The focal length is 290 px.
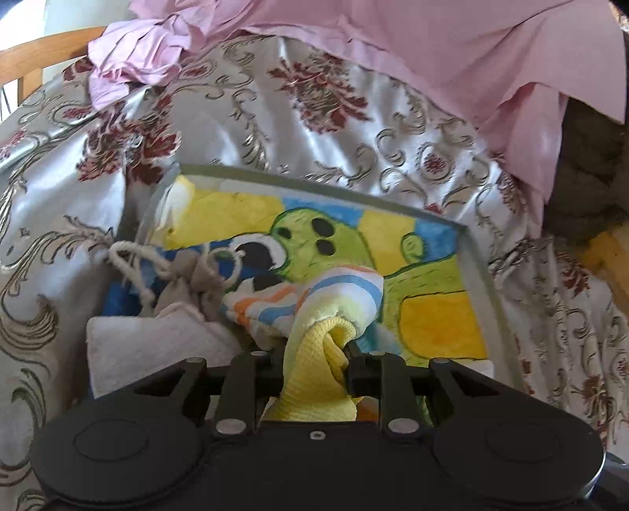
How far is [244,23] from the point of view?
472mm

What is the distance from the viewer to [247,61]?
1.175ft

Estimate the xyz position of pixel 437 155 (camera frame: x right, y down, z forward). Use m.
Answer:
(0.176, -0.173, 0.387)

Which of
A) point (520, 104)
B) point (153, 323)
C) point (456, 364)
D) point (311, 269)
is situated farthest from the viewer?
point (520, 104)

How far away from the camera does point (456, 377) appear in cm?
8.4

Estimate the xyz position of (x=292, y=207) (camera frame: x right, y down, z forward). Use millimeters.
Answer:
(-26, -64, 289)

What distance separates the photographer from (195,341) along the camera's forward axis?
0.455 ft

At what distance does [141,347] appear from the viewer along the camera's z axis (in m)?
0.113

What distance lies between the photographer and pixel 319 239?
0.284 metres

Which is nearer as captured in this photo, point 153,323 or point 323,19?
point 153,323

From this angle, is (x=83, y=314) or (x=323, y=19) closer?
(x=83, y=314)

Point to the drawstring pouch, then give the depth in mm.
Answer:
(184, 279), 172 mm

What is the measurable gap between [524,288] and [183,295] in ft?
1.743

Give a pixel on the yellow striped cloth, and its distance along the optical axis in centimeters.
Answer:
(314, 307), 11.9 centimeters

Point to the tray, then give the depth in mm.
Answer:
[477,283], 316 mm

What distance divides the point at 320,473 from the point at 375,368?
0.184ft

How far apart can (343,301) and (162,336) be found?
8.8 cm

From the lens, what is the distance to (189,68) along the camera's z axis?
34.6 centimetres

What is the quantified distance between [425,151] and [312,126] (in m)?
0.172

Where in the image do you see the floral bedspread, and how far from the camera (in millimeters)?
[274, 130], 309 millimeters

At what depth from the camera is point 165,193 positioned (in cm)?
22.7

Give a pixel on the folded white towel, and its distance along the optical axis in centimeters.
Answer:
(157,346), 12.1 centimeters
